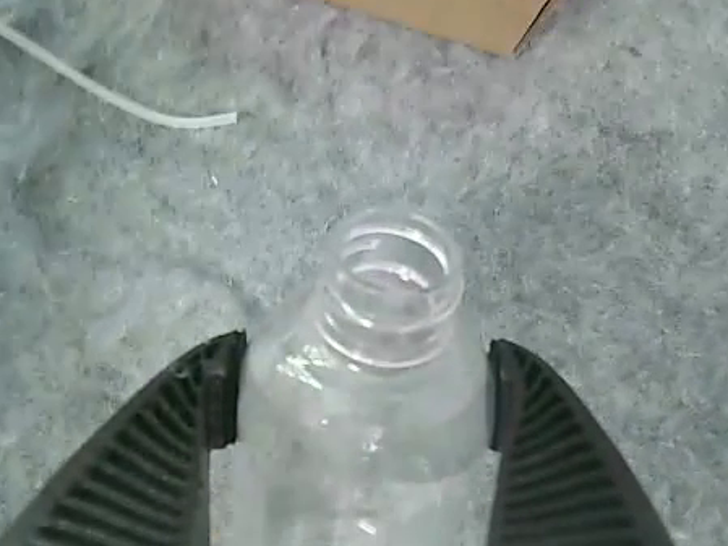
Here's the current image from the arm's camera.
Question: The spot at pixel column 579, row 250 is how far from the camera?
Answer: roughly 21.9 cm

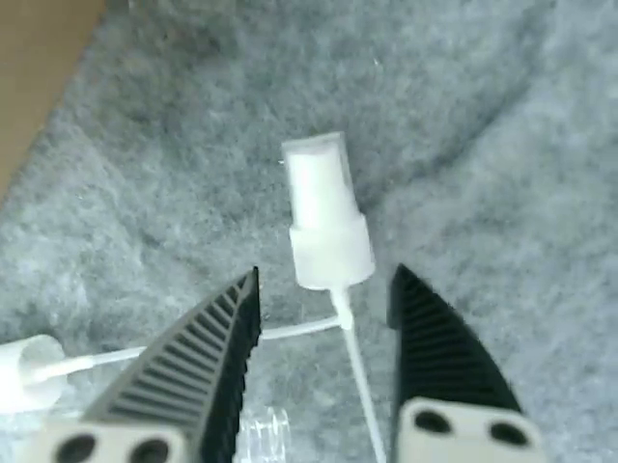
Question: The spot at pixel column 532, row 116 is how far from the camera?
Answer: roughly 12.3 cm

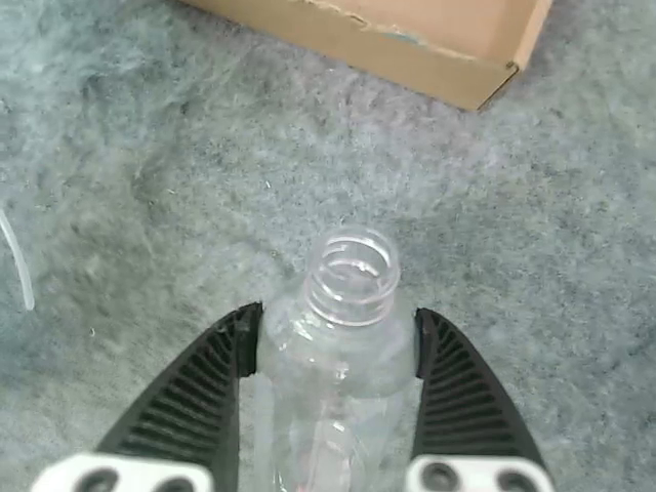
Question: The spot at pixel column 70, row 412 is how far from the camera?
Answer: roughly 21.5 cm

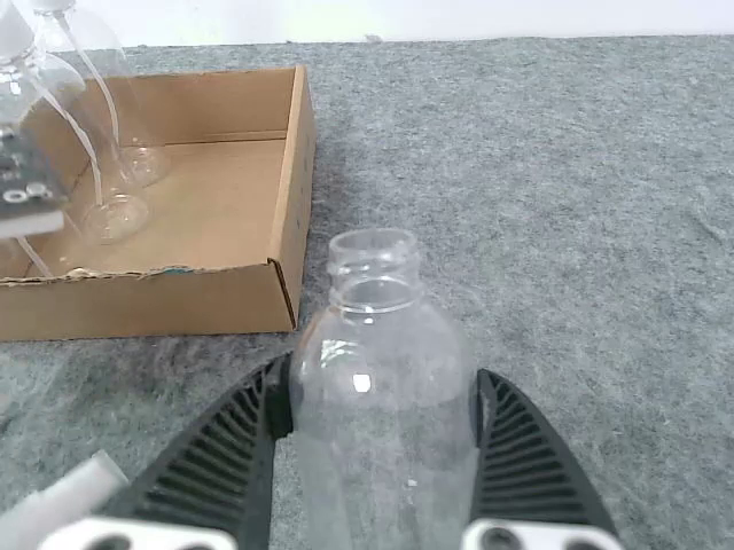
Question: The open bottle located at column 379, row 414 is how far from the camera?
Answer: roughly 11.9 cm

